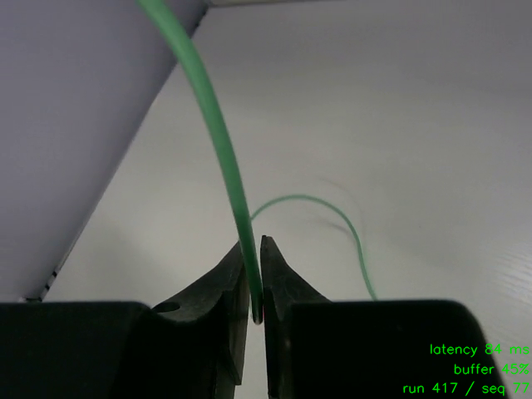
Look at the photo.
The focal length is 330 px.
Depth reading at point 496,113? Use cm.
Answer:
30.0
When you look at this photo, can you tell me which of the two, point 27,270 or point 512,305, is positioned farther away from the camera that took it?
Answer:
point 27,270
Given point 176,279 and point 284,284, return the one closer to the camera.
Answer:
point 284,284
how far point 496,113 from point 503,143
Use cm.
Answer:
3.2
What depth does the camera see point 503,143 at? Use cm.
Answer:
28.8
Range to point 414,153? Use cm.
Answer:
32.8
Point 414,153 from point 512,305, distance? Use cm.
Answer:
15.6
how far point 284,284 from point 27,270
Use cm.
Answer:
76.2
